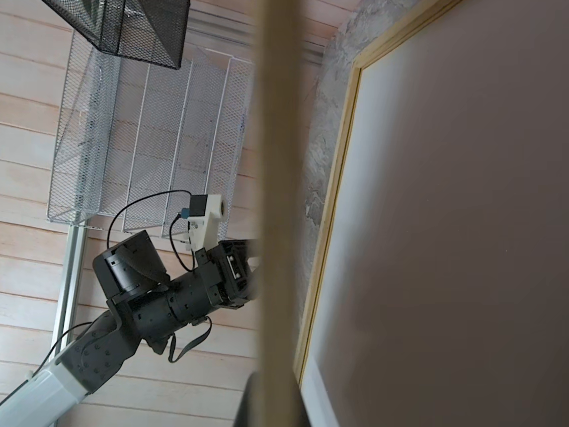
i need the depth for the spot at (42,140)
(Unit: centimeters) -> about 65.1 cm
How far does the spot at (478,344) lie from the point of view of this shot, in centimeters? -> about 18.9 cm
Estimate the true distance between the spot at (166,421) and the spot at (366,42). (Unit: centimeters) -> about 83.5 cm
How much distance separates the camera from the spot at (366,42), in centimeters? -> about 43.2 cm
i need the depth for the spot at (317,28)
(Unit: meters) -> about 0.611 m
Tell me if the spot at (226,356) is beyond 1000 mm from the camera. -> no
